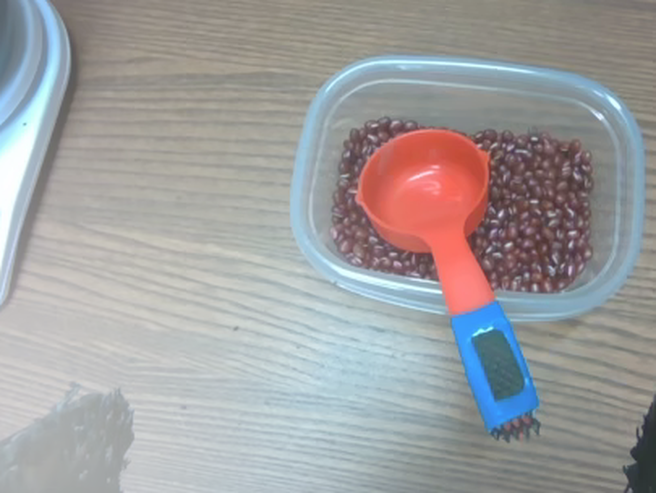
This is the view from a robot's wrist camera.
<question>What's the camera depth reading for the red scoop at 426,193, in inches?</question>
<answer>10.8 inches.</answer>
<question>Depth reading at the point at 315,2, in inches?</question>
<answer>14.0 inches.</answer>
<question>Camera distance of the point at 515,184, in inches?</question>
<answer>10.7 inches.</answer>
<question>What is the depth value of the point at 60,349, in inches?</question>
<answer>13.0 inches.</answer>
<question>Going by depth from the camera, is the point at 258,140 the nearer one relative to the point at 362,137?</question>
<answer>No.</answer>
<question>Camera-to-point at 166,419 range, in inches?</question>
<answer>12.2 inches.</answer>
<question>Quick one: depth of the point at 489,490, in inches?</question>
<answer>10.6 inches.</answer>
